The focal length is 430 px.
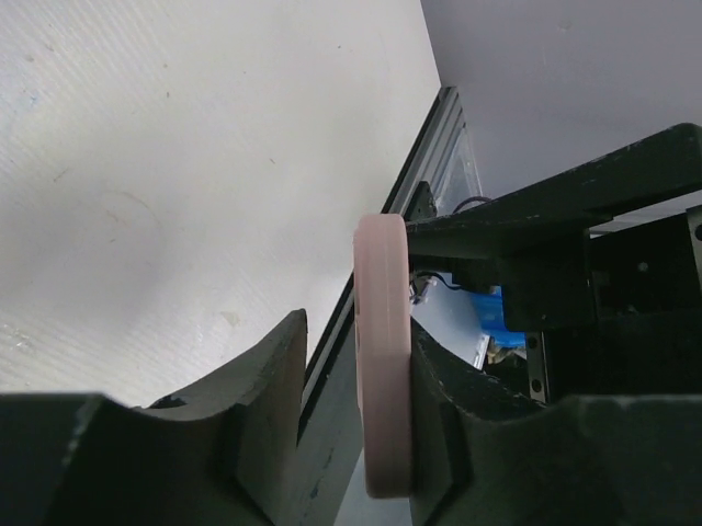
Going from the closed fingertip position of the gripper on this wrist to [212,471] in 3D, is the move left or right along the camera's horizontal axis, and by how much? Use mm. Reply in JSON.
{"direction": "left", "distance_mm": 17}

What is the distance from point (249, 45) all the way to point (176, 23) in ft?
0.210

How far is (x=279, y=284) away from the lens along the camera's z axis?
37.4 centimetres

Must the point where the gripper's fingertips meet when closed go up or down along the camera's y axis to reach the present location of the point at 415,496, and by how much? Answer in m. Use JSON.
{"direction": "down", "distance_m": 0.025}

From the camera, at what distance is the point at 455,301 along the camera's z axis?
2.588 feet

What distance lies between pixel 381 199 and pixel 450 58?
316 mm

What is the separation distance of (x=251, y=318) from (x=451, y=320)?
508 mm

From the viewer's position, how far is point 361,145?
1.548 ft

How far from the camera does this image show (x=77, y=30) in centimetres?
22.0

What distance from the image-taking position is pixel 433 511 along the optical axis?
0.074 metres

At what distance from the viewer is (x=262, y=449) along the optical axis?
73 mm

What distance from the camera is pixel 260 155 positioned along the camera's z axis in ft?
1.117

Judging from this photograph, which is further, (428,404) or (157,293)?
(157,293)

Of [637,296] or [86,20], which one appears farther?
[86,20]

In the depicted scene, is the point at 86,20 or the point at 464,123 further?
the point at 464,123

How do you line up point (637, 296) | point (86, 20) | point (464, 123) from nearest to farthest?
point (637, 296) → point (86, 20) → point (464, 123)

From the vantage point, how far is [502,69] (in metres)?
0.660

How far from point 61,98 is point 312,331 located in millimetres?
276

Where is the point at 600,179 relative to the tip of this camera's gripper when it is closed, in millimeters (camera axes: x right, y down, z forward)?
(90, -50, 3)

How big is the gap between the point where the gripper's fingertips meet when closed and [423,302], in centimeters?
52.3

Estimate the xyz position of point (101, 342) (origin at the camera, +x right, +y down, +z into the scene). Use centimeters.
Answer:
(-14.5, 4.2, 24.5)

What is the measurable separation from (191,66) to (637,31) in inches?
22.99

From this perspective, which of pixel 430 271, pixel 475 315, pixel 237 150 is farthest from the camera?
pixel 475 315

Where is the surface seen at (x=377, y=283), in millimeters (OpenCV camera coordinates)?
(6, 3, 107)

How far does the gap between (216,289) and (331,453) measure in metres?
0.249

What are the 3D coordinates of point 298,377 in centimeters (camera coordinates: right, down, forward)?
(-1.5, 3.0, 11.9)

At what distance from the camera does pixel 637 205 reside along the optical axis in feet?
0.482
